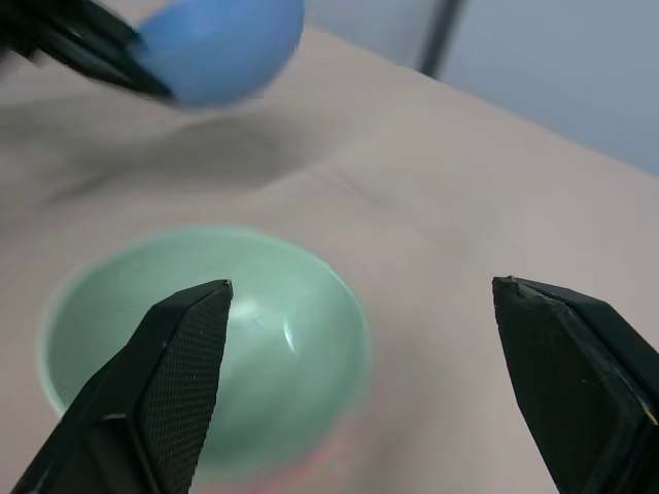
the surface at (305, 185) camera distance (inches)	14.8
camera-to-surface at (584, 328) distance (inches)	2.7
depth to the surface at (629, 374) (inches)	2.4
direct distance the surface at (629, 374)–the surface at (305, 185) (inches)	13.1
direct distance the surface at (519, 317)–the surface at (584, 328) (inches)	0.7
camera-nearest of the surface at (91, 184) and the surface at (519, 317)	surface at (519, 317)
